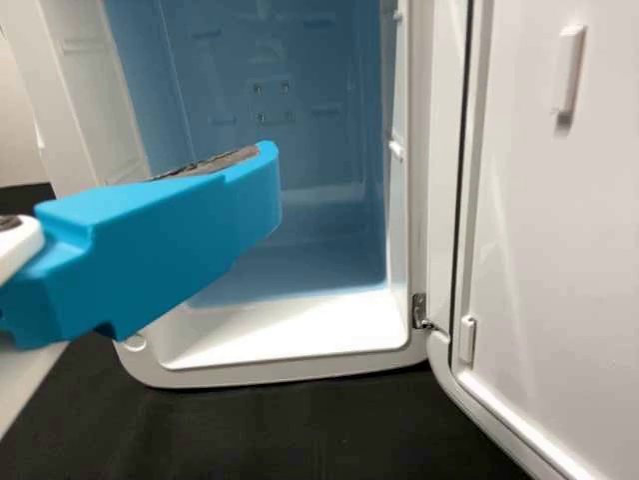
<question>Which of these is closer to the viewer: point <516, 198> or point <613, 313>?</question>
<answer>point <613, 313></answer>
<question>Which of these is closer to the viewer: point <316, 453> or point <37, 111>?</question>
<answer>point <37, 111></answer>
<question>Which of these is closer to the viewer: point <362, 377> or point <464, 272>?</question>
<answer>point <464, 272></answer>
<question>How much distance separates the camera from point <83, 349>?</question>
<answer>45.8 cm</answer>
